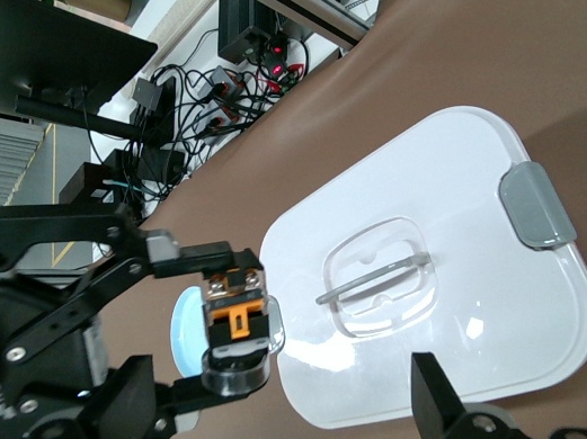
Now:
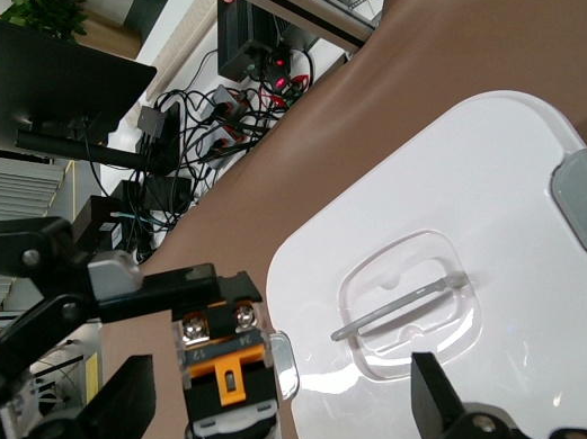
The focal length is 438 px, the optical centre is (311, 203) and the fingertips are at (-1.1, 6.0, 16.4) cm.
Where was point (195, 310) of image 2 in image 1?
[218, 273]
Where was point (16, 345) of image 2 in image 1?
[102, 288]
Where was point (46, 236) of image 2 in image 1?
[121, 218]
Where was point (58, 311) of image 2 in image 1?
[127, 268]
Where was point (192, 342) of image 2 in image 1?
[215, 295]
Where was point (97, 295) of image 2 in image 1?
[151, 259]
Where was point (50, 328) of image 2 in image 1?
[123, 279]
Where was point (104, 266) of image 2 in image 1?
[157, 240]
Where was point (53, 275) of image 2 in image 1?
[125, 244]
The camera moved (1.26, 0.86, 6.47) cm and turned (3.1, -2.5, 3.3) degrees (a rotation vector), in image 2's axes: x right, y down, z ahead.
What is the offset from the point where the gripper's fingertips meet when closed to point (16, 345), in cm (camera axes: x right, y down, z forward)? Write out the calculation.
Match in image 1: (102, 288)
Lens distortion: small
Corrected for the turn = (102, 288) rotated by (-3.1, 2.5, -3.3) degrees = (128, 322)
Disparity in x = 128 - 16 = 112 px
Pixels from centre = 128 - 311 = -183 px
Depth = (focal length * move right - pixels from centre * move ahead) / disparity = (438 * 1.26 - (-183) * 6.47) / 112 = (551.88 - (-1184.01)) / 112 = 1735.89 / 112 = 15.5 cm
Right of the camera ≈ -10.6 cm
Down from the camera ≈ 5.1 cm
Offset = (right, down, depth) - fingertips = (-10.6, 5.1, 15.5) - (-1.1, 6.0, 16.4) = (-9.5, -0.9, -0.9) cm
Would the fingertips close on that exact spot? no
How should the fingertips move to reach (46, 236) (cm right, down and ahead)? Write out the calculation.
Match in image 1: (121, 218)
Lens distortion: small
Corrected for the turn = (121, 218) rotated by (-3.1, 2.5, -3.3) degrees = (144, 252)
Disparity in x = 144 - 46 = 98 px
Pixels from centre = 144 - 311 = -167 px
Depth = (focal length * move right - pixels from centre * move ahead) / disparity = (438 * 1.26 - (-167) * 6.47) / 98 = (551.88 - (-1080.49)) / 98 = 1632.37 / 98 = 16.7 cm
Right of the camera ≈ -10.3 cm
Down from the camera ≈ 1.3 cm
Offset = (right, down, depth) - fingertips = (-10.3, 1.3, 16.7) - (-1.1, 6.0, 16.4) = (-9.2, -4.7, 0.3) cm
Would the fingertips close on that exact spot? no
